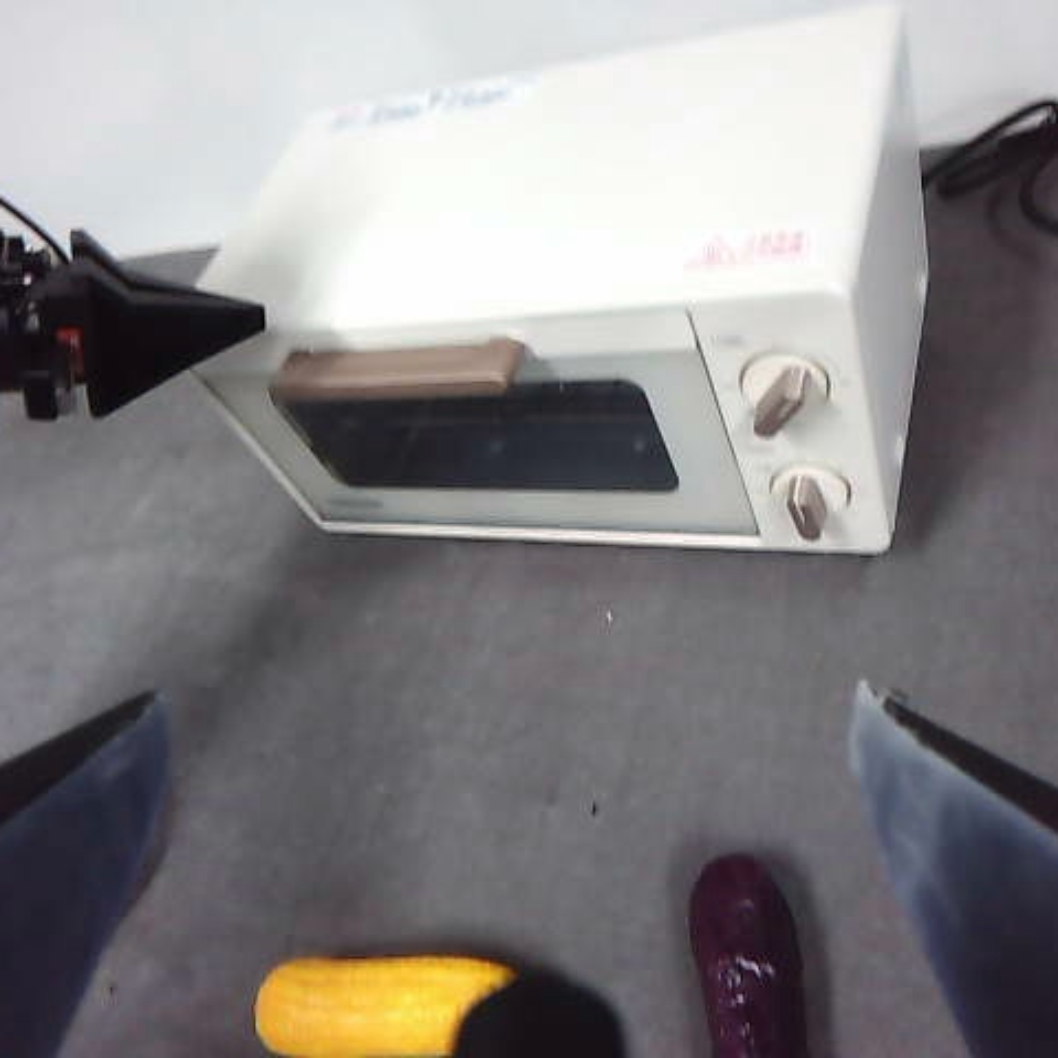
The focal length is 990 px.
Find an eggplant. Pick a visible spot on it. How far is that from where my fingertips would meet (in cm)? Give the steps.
Where the fingertips would meet: pixel (523, 717), depth ≈ 13.4 cm
Eggplant: pixel (748, 962), depth ≈ 39.8 cm
Ahead = object depth − fingertip depth = 39.8 − 13.4 = 26.4 cm
Right of the fingertips ≈ 8.9 cm
Down from the fingertips ≈ 14.8 cm
Distance = √(ahead² + right² + down²) = √(26.4² + 8.9² + 14.8²) = 31.5 cm
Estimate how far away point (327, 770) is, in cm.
57.5
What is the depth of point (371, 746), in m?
0.575
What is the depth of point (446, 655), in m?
0.596
